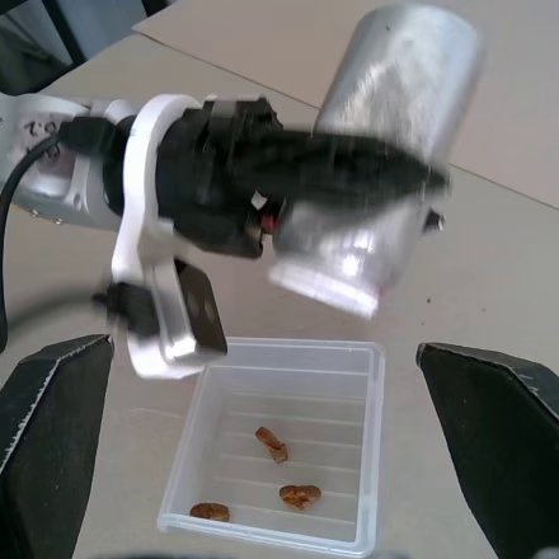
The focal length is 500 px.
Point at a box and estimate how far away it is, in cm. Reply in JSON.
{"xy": [313, 390], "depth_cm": 30.6}
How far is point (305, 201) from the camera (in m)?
0.18
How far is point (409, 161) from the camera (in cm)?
16.7
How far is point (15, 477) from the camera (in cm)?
6.0
